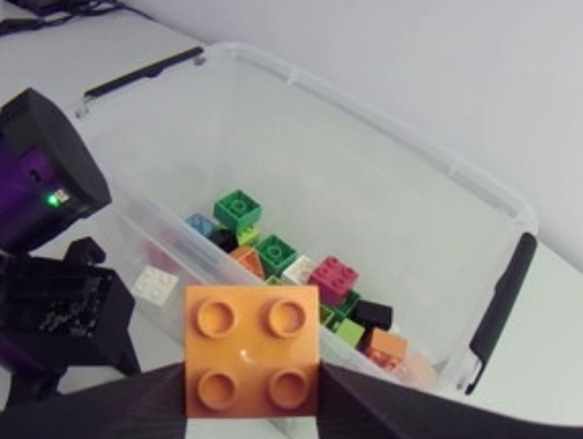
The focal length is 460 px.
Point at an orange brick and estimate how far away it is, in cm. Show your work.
Position in the image: (251, 323)
Endpoints: (251, 286), (251, 417)
Apparent size = 417 - 286 = 131 px
Physical size: about 3.0 cm
Distance from the camera = focal length * physical size / apparent size = 460 * 3.0 / 131 = 10.5 cm
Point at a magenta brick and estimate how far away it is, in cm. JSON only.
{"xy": [333, 276], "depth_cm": 38.2}
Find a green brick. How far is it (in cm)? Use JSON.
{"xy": [233, 207], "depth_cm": 42.4}
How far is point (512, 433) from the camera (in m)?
0.049
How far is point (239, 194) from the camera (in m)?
0.435
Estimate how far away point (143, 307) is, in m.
0.375
